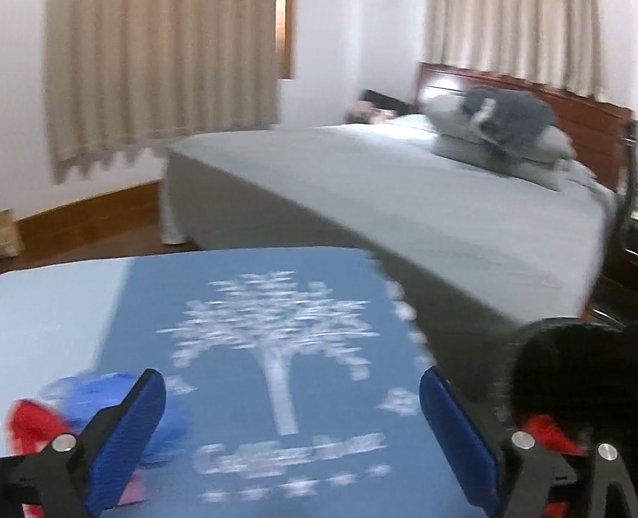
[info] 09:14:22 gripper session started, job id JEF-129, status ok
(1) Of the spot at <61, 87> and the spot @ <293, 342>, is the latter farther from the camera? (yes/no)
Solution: no
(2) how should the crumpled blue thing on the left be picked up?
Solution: pinch it gently from above
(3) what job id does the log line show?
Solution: the job id is JEF-129.
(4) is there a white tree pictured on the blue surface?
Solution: yes, there's a white tree on it.
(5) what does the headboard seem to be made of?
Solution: it looks like it's made of wood.
